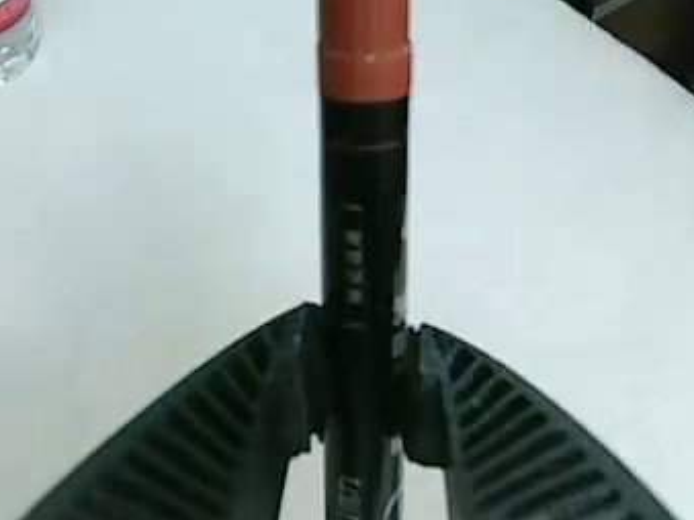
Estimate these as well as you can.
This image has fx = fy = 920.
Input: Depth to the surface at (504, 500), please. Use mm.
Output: It's about 97mm away.
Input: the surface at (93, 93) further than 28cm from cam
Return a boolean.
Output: True
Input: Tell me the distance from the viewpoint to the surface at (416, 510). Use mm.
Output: 369mm or so.
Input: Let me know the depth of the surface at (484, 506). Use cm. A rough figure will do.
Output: Approximately 10cm.
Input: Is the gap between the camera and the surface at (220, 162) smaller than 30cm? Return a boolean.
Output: False
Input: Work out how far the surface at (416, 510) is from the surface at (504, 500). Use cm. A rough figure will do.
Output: Best guess: 28cm.
